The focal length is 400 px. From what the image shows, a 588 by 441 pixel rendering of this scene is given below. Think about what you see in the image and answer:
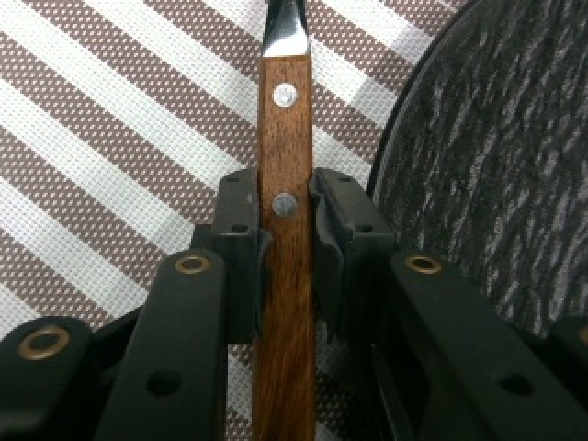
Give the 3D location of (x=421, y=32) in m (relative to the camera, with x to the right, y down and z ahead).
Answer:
(0.041, -0.062, 0.134)

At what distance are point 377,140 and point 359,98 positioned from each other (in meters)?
0.015

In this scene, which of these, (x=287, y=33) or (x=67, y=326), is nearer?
(x=67, y=326)

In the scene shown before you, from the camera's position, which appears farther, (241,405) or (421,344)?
(241,405)

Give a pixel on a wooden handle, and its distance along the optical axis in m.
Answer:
(285, 138), 0.101 m

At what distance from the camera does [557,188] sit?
0.418ft

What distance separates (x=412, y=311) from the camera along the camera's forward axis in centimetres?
6.7

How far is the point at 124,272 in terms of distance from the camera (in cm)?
10.9

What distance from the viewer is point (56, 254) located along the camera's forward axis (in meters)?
0.108

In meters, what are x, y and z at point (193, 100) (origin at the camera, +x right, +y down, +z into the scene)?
(-0.030, -0.036, 0.118)

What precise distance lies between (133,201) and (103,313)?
3.3 cm

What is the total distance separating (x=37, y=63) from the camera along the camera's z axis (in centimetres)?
11.4

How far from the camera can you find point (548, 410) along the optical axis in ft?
0.164

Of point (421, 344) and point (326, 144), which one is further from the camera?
point (326, 144)

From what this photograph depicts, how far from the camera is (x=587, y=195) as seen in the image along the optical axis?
12.8 centimetres

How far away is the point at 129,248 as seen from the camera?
110 mm

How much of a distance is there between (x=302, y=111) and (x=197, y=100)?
1.41 inches

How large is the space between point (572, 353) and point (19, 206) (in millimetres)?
133
